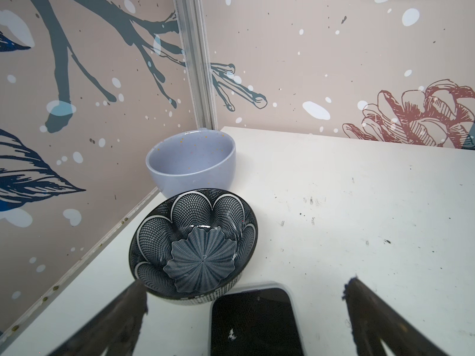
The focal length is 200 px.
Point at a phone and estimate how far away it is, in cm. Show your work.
Location: (252, 318)
Edges: (211, 320), (295, 320)
Size in pixels = 295 - 211 = 84 px
Actual size ≈ 7.0 cm
Distance = focal length * actual size / size in pixels = 200 * 7.0 / 84 = 16.7 cm
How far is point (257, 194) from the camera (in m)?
0.308
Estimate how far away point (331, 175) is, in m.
0.339
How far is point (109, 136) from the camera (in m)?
0.307
